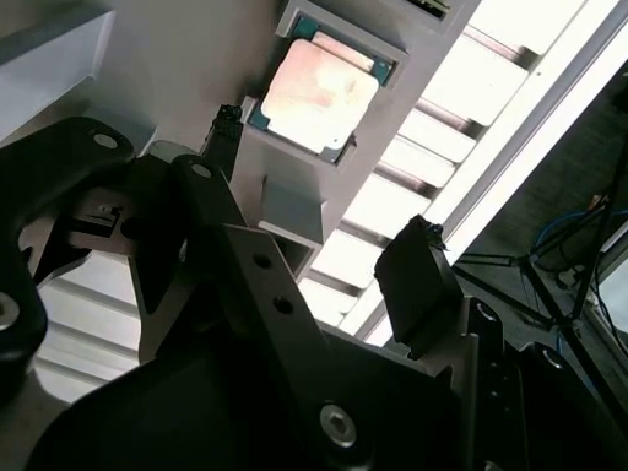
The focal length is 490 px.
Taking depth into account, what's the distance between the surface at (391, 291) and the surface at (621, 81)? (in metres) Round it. 1.21 m
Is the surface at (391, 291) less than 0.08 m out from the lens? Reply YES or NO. NO
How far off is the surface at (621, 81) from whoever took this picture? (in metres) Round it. 1.09 m
